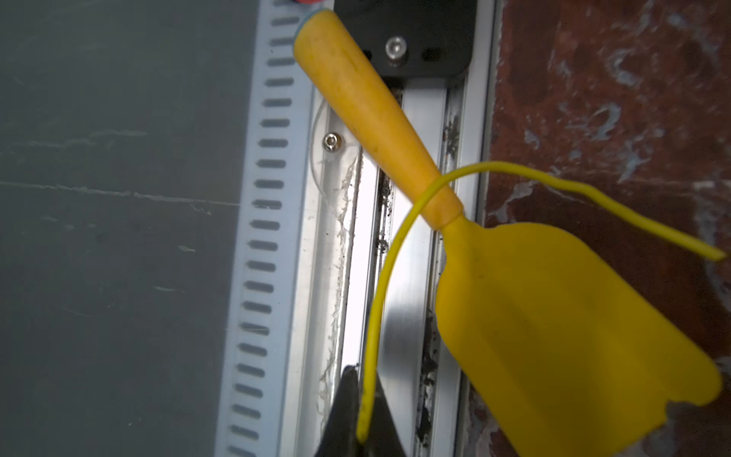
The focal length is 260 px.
**From where this photo was taken, how far away is pixel (178, 73)?**
About 161 millimeters.

**Looking at this photo, what's the depth of pixel (570, 48)?**
About 120 millimeters.

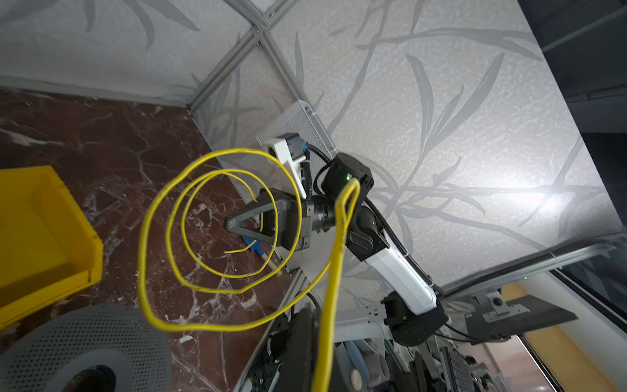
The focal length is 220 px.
**From where this photo was taken, how far away is pixel (135, 14)?**
About 472 millimeters.

**Looking at this photo, what's the depth of pixel (432, 70)?**
About 630 millimeters.

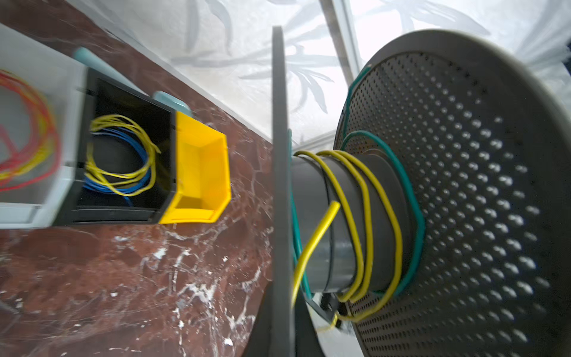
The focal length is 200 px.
**From where this photo was taken, how far away is pixel (157, 31)?**
About 416 millimeters.

**Looking at this photo, what's the depth of pixel (440, 90)?**
About 82 millimeters.

